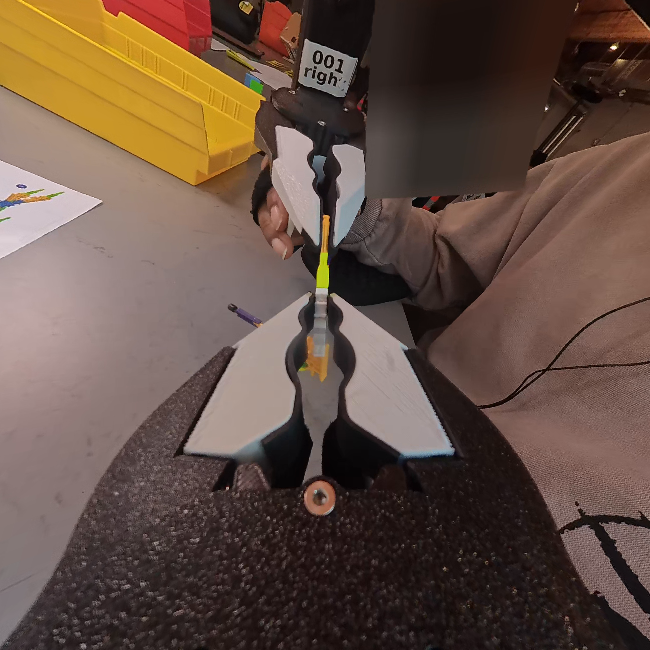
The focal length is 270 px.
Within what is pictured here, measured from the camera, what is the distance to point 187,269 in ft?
0.90

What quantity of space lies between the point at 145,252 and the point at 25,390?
0.15 m

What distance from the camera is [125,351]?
0.647ft

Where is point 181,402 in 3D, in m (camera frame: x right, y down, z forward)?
(-0.040, 0.022, 0.076)

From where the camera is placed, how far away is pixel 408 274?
416mm

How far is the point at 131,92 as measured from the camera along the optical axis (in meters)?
0.31

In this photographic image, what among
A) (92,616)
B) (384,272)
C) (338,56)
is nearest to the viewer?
(92,616)

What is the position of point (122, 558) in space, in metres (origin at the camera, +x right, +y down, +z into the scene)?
(-0.033, 0.038, 0.045)

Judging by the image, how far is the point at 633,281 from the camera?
196mm

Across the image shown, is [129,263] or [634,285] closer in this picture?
[634,285]

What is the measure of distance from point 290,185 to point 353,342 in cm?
11.1

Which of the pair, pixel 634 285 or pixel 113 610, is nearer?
pixel 113 610

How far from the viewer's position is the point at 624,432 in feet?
0.55

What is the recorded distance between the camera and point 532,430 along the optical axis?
20.8cm

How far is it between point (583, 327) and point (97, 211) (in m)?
0.45

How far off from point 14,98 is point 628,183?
0.67 m

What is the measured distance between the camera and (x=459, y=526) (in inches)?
1.90

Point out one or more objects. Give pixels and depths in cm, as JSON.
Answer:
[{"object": "yellow bin", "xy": [141, 105], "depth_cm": 32.1}, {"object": "desk", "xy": [123, 316], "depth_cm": 21.4}, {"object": "purple stick", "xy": [244, 315], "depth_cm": 26.6}]
